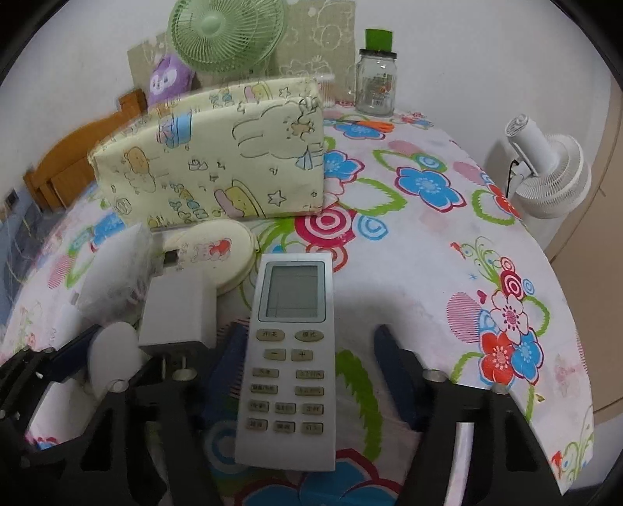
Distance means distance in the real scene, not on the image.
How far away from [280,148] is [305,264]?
3.02 inches

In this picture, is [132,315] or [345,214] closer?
[132,315]

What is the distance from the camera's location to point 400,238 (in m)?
0.177

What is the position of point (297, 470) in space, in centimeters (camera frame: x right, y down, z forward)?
(-0.5, 8.5, 7.3)

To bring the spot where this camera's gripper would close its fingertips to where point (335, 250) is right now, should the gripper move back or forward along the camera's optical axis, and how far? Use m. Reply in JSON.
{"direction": "forward", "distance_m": 0.042}

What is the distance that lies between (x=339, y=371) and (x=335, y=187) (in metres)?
0.167

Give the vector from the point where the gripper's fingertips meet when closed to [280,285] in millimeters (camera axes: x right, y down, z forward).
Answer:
(-18, -26, 4)

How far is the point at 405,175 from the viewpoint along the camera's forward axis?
0.237 meters

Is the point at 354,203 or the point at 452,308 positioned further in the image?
the point at 354,203

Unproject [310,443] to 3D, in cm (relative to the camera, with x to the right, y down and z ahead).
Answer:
(0.0, 7.4, 8.0)

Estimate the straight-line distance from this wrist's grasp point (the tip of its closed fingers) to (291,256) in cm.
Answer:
4.7

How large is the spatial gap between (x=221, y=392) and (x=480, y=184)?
1.089 ft

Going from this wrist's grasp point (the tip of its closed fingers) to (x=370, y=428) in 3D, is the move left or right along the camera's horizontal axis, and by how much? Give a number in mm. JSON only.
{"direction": "right", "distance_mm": 29}

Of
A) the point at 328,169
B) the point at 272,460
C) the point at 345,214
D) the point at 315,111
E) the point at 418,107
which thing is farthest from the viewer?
the point at 418,107

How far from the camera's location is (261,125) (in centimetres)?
12.7

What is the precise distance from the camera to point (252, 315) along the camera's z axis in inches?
4.80

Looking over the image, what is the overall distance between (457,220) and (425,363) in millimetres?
141

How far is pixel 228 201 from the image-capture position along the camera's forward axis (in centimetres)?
17.3

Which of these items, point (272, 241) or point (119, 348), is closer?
point (119, 348)

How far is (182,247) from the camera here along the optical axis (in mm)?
169

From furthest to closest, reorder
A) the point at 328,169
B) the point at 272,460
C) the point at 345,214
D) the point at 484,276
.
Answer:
the point at 328,169
the point at 345,214
the point at 484,276
the point at 272,460

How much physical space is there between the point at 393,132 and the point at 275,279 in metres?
0.332

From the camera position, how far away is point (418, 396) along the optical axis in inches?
2.58

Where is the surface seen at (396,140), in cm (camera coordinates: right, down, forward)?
(12.9, -18.7, 30.3)

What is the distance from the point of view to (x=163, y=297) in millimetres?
113

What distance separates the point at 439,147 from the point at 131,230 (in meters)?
0.406

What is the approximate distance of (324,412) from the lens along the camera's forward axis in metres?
0.089
